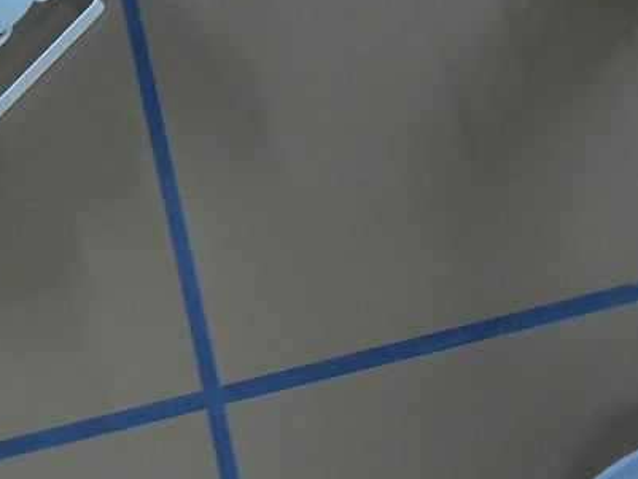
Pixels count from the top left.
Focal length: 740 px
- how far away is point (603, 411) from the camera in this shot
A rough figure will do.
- approximately 407 mm
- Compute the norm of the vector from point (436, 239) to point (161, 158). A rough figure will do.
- approximately 163 mm
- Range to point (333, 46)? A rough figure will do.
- approximately 427 mm
